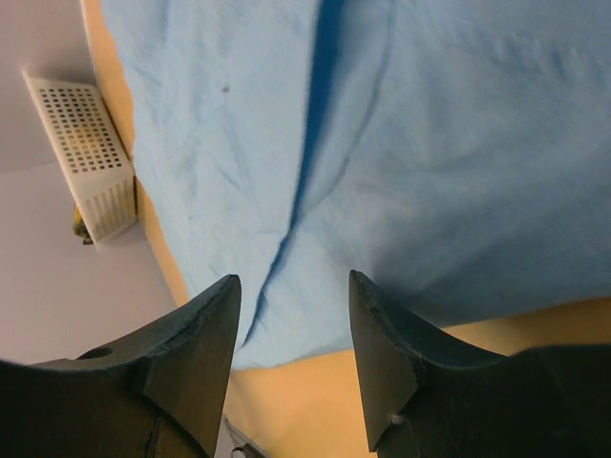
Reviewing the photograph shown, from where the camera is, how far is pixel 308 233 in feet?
0.635

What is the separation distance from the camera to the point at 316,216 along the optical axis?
0.181 metres

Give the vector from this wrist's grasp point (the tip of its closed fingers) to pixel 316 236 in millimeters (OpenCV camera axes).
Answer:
(10, -17, 38)

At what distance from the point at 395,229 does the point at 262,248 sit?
5.01 inches

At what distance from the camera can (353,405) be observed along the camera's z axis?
0.785ft

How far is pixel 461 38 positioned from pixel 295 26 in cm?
7.0

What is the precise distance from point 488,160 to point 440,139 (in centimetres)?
1.5

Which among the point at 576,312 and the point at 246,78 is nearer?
the point at 576,312

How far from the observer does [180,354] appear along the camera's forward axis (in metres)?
0.078

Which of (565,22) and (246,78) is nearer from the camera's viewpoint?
(565,22)

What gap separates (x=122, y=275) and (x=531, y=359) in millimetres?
987

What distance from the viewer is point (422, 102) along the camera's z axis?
0.107 metres

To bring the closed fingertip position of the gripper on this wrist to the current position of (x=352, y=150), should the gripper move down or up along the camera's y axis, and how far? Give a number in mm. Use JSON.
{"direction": "up", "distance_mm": 50}

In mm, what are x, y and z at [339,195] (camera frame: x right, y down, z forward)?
(14, -15, 159)

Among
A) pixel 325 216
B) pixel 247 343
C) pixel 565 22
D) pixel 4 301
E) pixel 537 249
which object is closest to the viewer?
pixel 565 22

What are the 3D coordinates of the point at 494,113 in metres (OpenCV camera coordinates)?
(0.045, -0.029, 0.091)

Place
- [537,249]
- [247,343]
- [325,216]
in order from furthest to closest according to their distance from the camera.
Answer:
[247,343] > [325,216] > [537,249]

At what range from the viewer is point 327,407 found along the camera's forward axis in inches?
11.09

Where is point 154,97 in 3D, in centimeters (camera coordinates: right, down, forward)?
(-14.6, -12.8, 35.7)

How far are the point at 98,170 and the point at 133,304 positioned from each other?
389mm

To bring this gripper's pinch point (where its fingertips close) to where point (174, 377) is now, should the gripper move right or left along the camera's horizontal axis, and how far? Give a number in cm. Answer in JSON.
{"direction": "left", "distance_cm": 2.1}

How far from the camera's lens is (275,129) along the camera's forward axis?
0.180 meters

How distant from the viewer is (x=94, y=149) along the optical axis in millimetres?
636

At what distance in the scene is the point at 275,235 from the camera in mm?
223

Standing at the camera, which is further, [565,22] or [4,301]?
[4,301]

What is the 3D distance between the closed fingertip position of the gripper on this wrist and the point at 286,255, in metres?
0.077

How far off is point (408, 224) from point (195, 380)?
84mm
